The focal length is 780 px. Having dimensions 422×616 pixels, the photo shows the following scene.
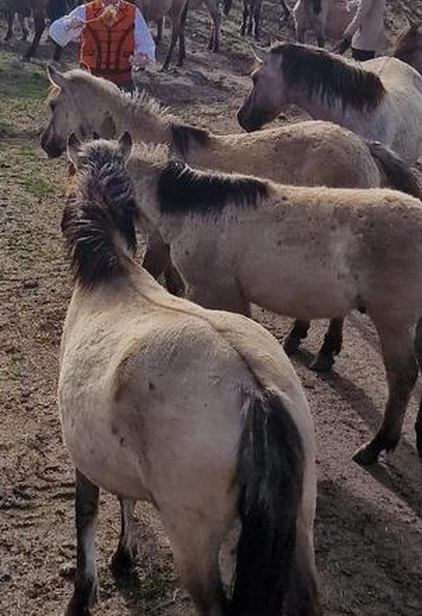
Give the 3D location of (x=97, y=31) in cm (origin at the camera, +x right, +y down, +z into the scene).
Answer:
(-103, -253, 688)

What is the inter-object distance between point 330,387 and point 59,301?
224cm

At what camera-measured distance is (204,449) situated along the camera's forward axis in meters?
2.83

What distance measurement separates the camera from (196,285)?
496 cm

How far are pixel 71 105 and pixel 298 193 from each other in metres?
2.44

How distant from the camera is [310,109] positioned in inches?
295

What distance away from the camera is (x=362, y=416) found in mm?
5546

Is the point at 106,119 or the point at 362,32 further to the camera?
the point at 362,32

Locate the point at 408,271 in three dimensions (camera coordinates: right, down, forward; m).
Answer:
(1.09, -0.22, 4.55)

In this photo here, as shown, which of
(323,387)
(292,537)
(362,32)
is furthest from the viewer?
(362,32)

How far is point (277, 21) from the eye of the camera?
55.4 feet

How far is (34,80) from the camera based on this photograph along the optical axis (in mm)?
12379

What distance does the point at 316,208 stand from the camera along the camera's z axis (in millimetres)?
4663

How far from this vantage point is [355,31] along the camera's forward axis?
36.2 feet

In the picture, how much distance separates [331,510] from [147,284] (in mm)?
1860

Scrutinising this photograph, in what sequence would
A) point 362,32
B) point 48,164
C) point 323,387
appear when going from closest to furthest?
point 323,387
point 48,164
point 362,32

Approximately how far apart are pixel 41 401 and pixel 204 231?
1633 millimetres

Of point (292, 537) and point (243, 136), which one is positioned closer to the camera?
point (292, 537)

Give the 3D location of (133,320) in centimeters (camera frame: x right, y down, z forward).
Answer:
(-33, 5, 332)

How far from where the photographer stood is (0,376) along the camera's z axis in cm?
547

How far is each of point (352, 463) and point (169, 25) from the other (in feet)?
40.4

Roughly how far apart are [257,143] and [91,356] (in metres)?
3.09
